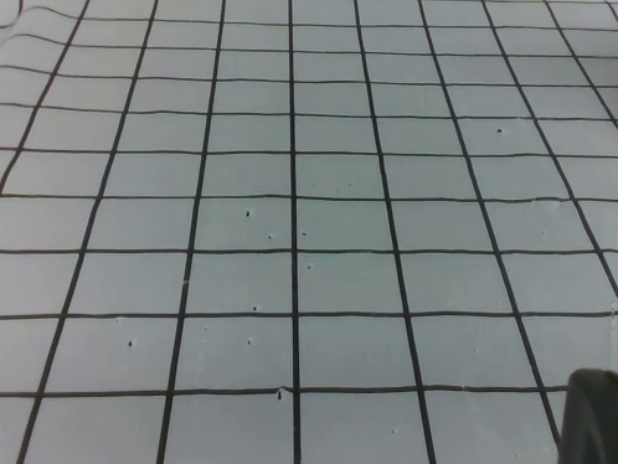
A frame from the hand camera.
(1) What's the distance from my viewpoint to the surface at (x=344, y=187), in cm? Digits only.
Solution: 40.0
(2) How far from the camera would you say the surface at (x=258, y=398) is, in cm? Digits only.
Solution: 29.6
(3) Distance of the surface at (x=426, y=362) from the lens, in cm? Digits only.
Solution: 31.1
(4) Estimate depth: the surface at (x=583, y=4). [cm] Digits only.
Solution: 58.5
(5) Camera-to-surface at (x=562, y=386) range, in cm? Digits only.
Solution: 30.4
